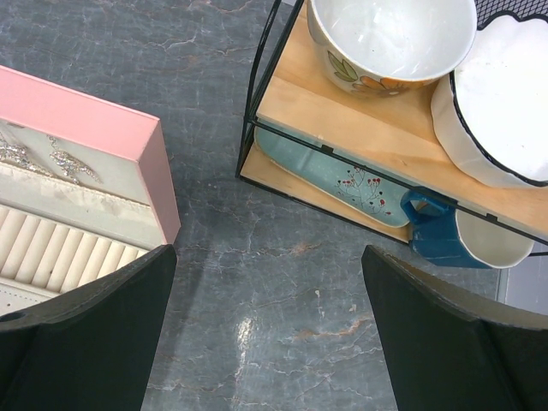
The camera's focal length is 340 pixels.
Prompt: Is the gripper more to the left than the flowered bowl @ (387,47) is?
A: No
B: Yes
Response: B

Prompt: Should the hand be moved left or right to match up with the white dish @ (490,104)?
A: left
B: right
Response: B

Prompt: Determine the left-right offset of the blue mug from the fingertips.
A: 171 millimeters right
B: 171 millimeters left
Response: A

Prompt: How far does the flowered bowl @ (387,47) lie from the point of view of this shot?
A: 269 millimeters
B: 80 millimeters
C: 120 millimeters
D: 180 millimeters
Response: A

